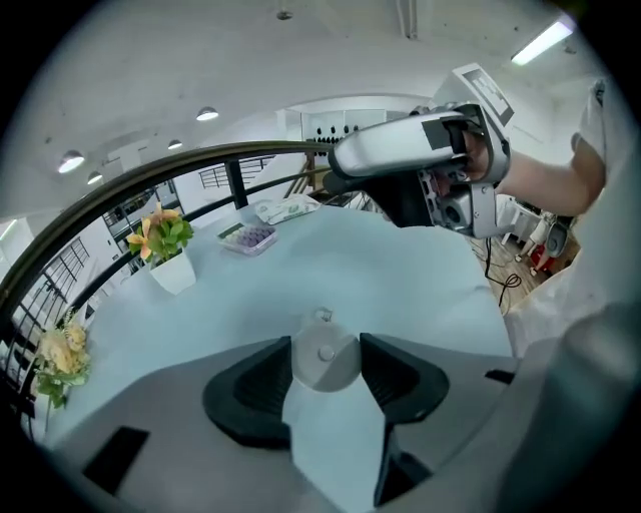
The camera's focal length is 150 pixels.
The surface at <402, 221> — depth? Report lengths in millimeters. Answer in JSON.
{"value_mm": 155}
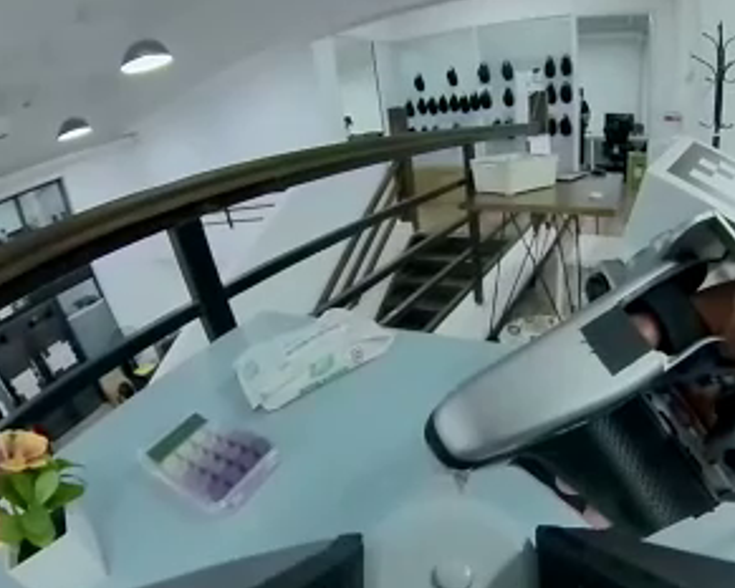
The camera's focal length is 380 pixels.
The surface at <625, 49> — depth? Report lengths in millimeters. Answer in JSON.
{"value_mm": 3613}
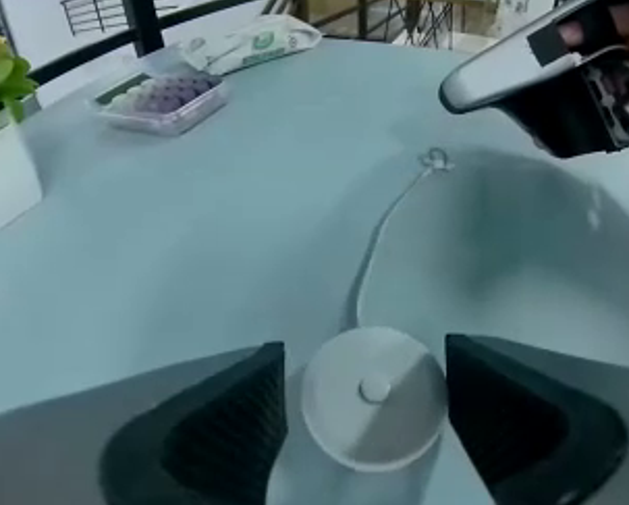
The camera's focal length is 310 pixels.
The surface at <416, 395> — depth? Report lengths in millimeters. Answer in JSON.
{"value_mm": 91}
